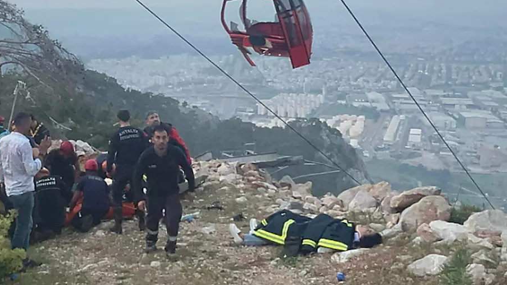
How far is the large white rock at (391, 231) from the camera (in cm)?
864.8
